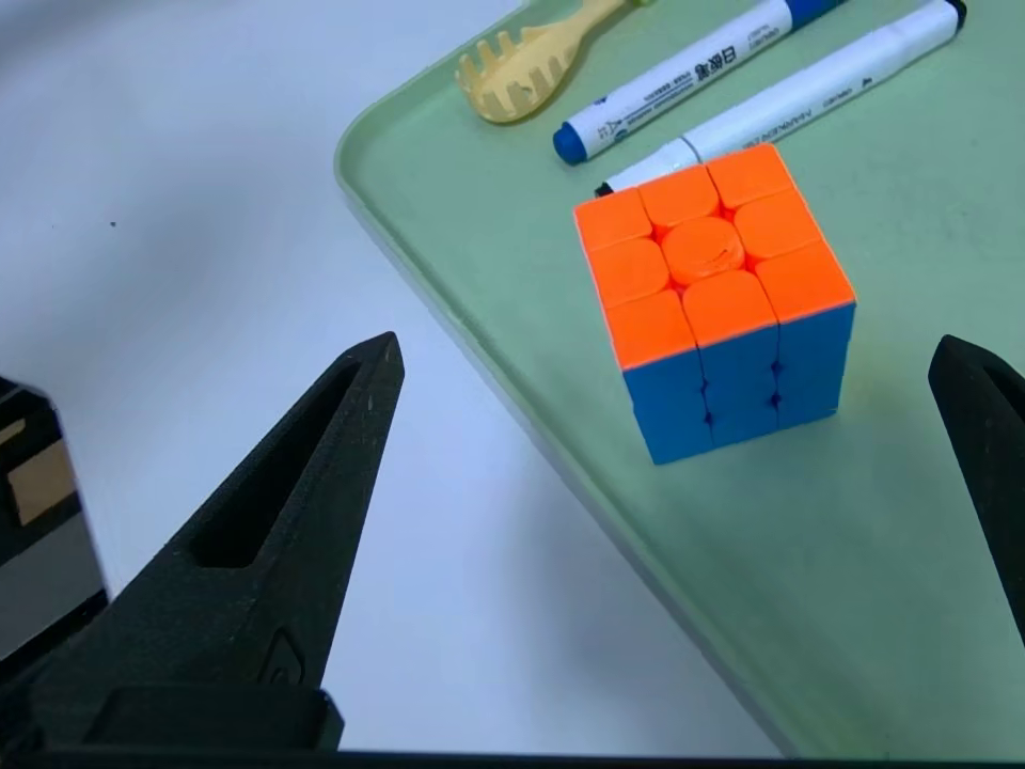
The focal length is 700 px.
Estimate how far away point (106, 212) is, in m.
0.32
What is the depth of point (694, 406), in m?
0.18
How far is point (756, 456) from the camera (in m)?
0.20
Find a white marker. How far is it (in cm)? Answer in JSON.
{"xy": [862, 65], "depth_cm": 24.7}
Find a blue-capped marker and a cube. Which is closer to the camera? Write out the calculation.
Blue-capped marker: pixel (663, 87), depth: about 26.3 cm
Cube: pixel (724, 292), depth: about 15.9 cm
Compare the depths: 15.9 < 26.3
Closer: cube
